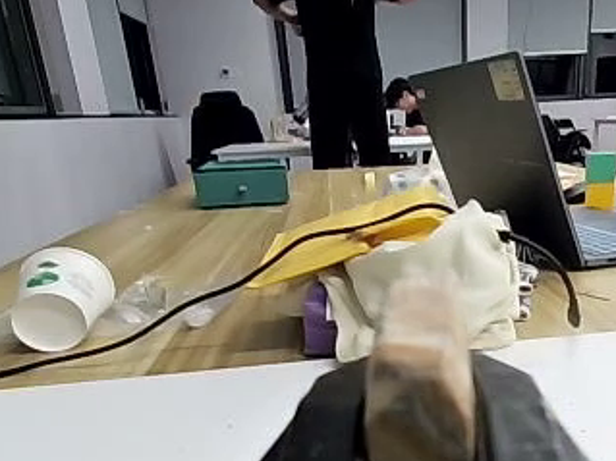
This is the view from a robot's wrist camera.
Prompt: Which is closer: the spot at column 394, row 425, the spot at column 342, row 247? Answer in a sentence.
Response: Depth-wise, of the spot at column 394, row 425 and the spot at column 342, row 247, the nearer is the spot at column 394, row 425.

Prompt: How far into the scene is the spot at column 49, row 359, counting from the camera (cm)? Roughly is fine. Answer in a sentence.
Response: Judging by eye, the spot at column 49, row 359 is 44 cm from the camera.

Prompt: Of the two, the spot at column 335, row 274 and the spot at column 111, row 288, which is closest to the camera? Answer in a sentence.
Response: Of the spot at column 335, row 274 and the spot at column 111, row 288, the one in front from the camera's view is the spot at column 335, row 274.

Prompt: please estimate depth for the spot at column 501, row 292
Give it in cm. Roughly is fine. Answer in a sentence.
Response: The spot at column 501, row 292 lies at roughly 36 cm from the camera.

